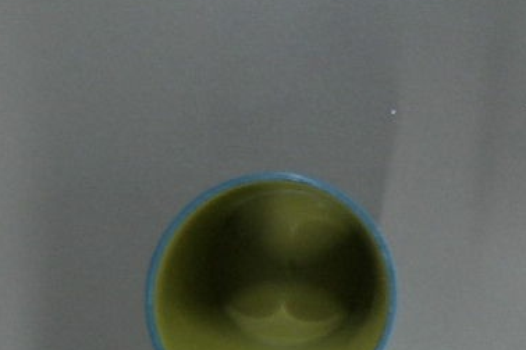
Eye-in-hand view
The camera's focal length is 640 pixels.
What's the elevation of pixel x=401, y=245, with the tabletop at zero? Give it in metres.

0.000 m

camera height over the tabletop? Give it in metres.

0.305 m

